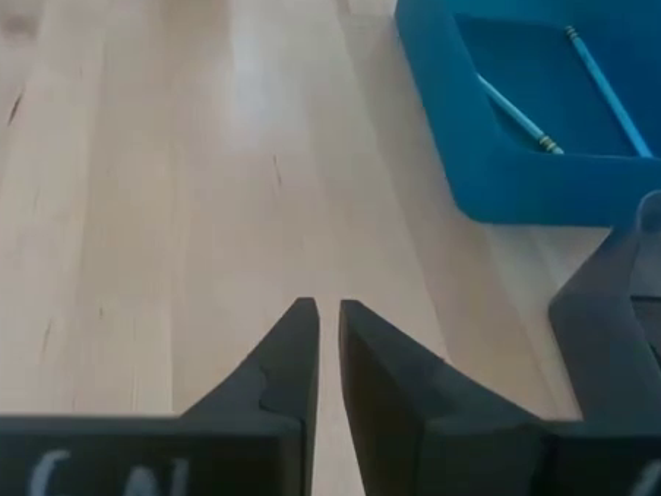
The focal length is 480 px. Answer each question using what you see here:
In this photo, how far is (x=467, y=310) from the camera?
268mm

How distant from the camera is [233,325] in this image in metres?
0.23

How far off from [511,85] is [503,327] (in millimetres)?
225

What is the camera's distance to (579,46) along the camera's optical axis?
43.9cm

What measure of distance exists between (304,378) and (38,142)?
0.909 feet

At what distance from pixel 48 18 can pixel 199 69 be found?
124 mm

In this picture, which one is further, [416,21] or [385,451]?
[416,21]

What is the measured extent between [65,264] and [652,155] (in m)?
0.41

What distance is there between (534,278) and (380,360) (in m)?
0.24

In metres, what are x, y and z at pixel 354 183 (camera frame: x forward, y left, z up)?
(0.304, -0.014, 0.041)

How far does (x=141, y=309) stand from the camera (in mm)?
226

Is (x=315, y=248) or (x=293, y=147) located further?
(x=293, y=147)

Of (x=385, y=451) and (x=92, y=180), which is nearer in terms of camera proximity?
(x=385, y=451)

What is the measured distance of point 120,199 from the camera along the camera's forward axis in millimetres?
259

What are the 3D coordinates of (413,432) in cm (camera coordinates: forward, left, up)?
(6.4, -1.1, -2.4)

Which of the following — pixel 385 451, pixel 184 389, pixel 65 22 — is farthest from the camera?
pixel 65 22

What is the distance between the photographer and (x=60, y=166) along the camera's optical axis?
0.861ft

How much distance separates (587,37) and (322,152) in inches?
11.41

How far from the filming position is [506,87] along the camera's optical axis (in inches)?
15.66

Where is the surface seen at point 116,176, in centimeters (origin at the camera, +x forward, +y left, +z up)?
(26.7, 12.6, 4.2)

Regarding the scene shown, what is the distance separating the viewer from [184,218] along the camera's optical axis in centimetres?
26.1

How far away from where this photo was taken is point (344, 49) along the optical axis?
0.38 metres

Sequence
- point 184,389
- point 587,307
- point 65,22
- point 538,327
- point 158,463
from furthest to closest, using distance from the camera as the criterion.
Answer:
1. point 65,22
2. point 538,327
3. point 587,307
4. point 184,389
5. point 158,463
